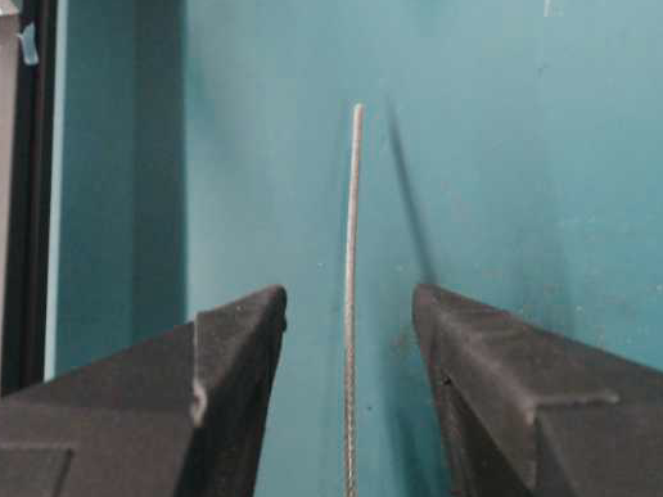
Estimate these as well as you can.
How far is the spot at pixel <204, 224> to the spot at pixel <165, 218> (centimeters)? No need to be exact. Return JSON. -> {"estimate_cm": 1}
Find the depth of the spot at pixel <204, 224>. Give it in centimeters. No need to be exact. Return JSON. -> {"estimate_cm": 21}
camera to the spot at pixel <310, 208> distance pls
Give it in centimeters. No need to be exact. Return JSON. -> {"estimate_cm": 21}
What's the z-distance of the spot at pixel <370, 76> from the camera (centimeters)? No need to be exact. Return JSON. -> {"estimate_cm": 22}
